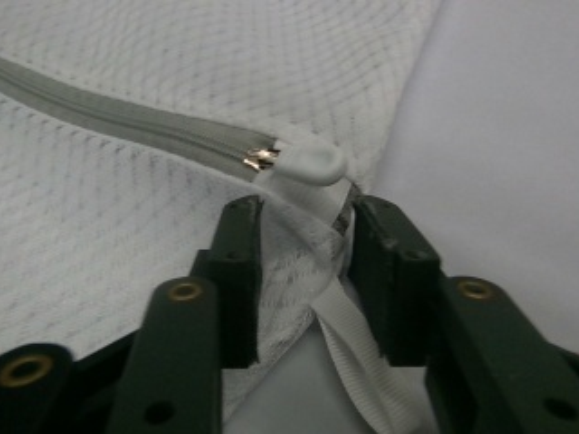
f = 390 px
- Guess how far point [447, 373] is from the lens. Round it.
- About 7 cm
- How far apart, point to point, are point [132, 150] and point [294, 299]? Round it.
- About 7 cm
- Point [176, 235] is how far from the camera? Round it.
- About 11 cm
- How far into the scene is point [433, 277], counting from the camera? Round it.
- About 7 cm
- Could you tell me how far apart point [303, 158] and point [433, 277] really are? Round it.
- About 5 cm
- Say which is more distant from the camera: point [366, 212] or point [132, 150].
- Point [132, 150]
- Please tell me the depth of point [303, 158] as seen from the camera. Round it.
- About 10 cm
